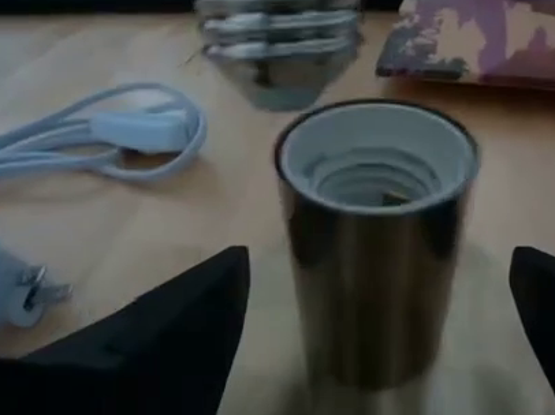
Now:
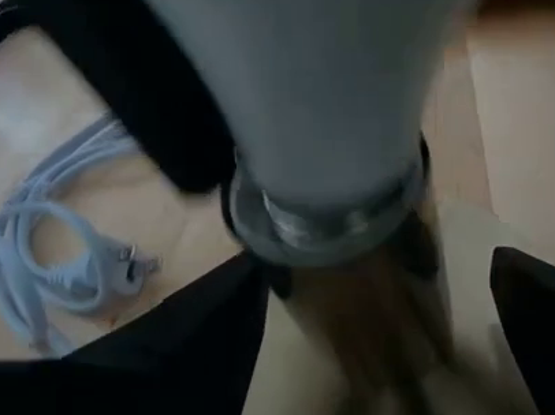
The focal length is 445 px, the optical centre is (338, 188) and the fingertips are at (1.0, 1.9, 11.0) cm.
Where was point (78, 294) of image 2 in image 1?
out of view
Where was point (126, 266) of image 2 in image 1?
[26, 292]
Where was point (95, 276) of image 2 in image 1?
out of view
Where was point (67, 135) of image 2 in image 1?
out of view
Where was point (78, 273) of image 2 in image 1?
out of view
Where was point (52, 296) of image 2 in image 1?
out of view
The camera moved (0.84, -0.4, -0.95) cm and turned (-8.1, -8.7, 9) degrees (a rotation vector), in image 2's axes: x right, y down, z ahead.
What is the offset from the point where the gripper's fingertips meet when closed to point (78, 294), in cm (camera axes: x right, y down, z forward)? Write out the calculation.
In image 1: out of view, so can't triangulate
Depth ~ 18.2 cm
Right of the camera = (x - centre x) * depth / focal length = (78 - 338) * 18.2 / 445 = -10.6 cm
Down from the camera = (y - centre y) * depth / focal length = (294 - 188) * 18.2 / 445 = 4.3 cm
From the fingertips = (right, down, depth) - fingertips = (-10.6, 4.3, 18.2) - (1.0, 1.9, 11.0) = (-11.6, 2.4, 7.2) cm
Between the fingers? no
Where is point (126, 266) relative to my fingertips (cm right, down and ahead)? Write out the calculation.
In image 1: (26, 292)
Lens distortion: small, but there's too little parallax to triangulate reliably
Depth ~ 18.1 cm
Right of the camera = (x - centre x) * depth / focal length = (126 - 338) * 18.1 / 445 = -8.6 cm
Down from the camera = (y - centre y) * depth / focal length = (266 - 188) * 18.1 / 445 = 3.2 cm
From the fingertips = (right, down, depth) - fingertips = (-8.6, 3.2, 18.1) - (1.0, 1.9, 11.0) = (-9.6, 1.3, 7.1) cm
Between the fingers? no
